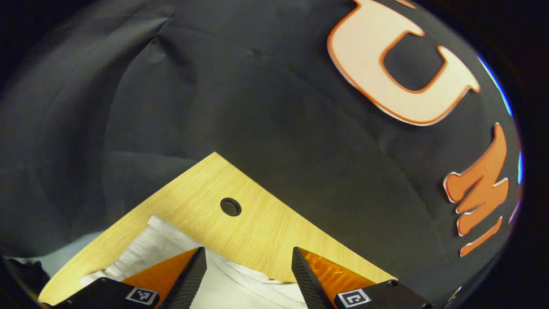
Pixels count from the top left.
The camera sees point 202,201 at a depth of 37.2 centimetres.
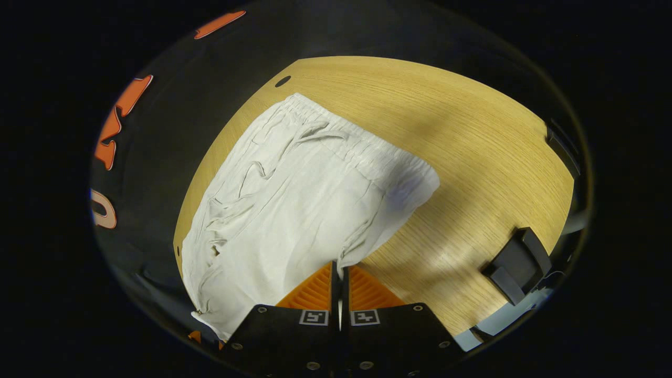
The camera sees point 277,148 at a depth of 22.7 centimetres.
